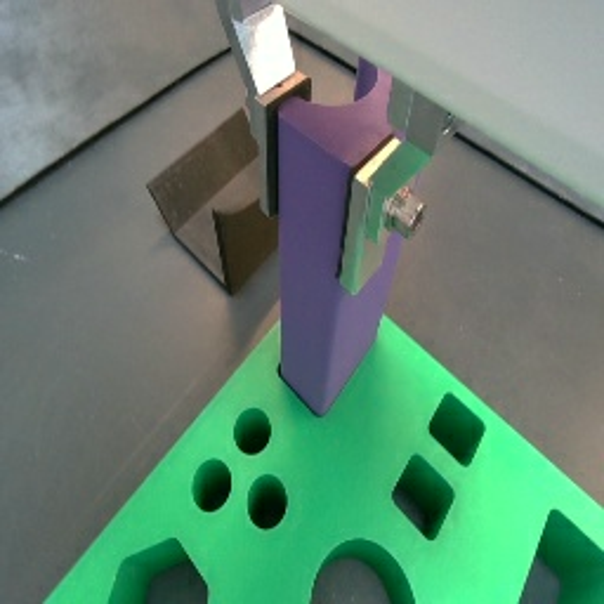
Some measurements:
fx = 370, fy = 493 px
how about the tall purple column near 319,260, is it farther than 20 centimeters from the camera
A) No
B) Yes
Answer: A
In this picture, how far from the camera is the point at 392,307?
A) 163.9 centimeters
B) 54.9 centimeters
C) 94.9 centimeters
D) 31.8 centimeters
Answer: D
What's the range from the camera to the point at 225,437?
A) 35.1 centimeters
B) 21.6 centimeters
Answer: B
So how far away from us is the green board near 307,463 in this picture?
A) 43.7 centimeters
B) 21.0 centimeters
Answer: B
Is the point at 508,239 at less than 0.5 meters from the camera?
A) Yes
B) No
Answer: A
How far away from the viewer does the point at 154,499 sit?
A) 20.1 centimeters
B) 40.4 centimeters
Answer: A
